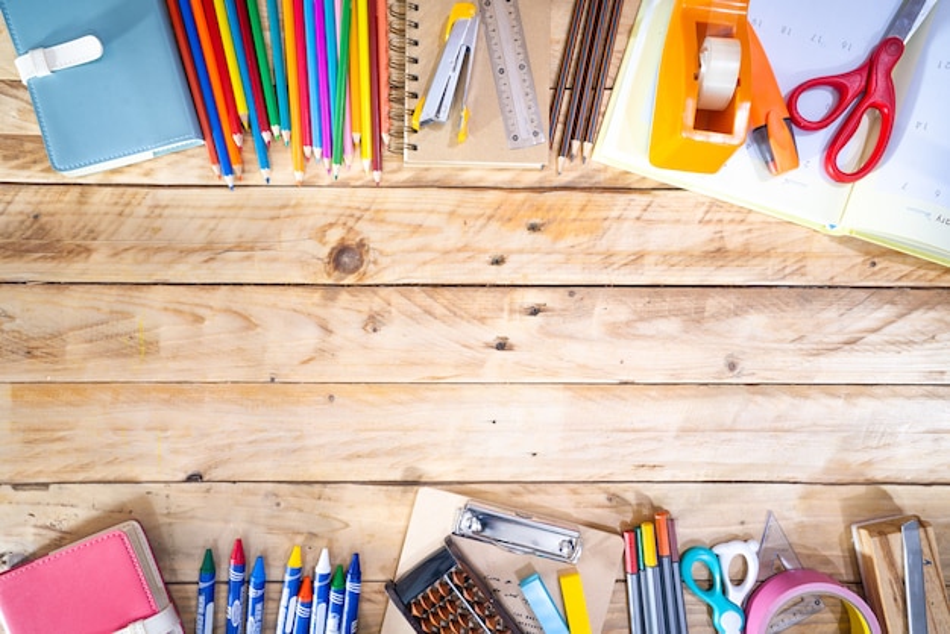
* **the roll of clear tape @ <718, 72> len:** 4.5cm
